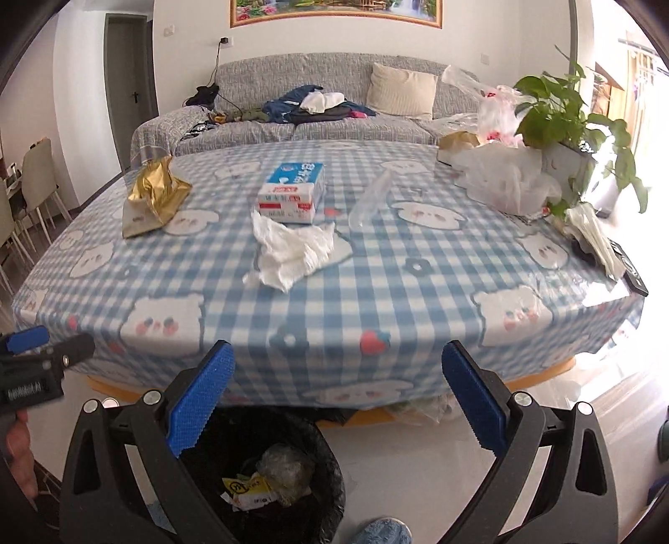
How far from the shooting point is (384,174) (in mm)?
445

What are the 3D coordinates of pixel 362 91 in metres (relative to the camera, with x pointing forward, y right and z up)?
(1.372, 0.137, 1.170)

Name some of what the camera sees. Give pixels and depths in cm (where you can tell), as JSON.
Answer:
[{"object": "potted green plant", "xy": [560, 109]}, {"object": "grey sofa", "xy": [341, 73], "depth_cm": 132.3}, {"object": "dark remote", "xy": [631, 272]}, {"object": "blue-and-white tissue pack", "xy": [293, 193], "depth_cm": 28.3}, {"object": "black mesh trash bin", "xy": [268, 473]}, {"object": "gold foil bag", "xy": [155, 197]}]

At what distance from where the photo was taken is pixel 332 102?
3.937ft

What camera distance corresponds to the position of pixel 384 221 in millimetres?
319

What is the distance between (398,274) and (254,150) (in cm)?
52.0

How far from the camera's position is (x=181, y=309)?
0.205 meters

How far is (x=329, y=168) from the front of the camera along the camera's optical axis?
45.5 cm

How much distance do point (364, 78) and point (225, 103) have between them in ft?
3.088

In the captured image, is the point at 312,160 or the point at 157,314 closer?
the point at 157,314

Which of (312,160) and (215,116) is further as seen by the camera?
(215,116)

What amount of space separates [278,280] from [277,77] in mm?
1725

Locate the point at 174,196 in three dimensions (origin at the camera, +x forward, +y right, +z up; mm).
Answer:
(360, -283, 129)

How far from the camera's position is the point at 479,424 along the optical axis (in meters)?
0.067

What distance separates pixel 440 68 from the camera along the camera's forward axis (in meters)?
1.315

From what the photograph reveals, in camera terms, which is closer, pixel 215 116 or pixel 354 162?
pixel 354 162

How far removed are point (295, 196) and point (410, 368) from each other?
219 mm

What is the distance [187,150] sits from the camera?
101.3cm
